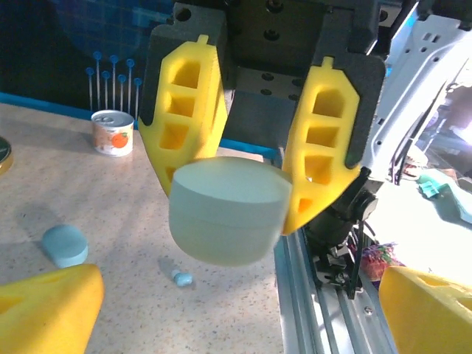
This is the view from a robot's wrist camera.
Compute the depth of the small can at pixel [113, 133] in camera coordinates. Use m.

0.521 m

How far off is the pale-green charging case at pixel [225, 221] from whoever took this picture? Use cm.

8.2 cm

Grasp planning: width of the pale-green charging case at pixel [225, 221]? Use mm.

37 mm

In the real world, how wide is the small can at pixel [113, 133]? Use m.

0.069 m

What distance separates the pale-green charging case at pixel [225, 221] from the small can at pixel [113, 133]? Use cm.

50.0 cm

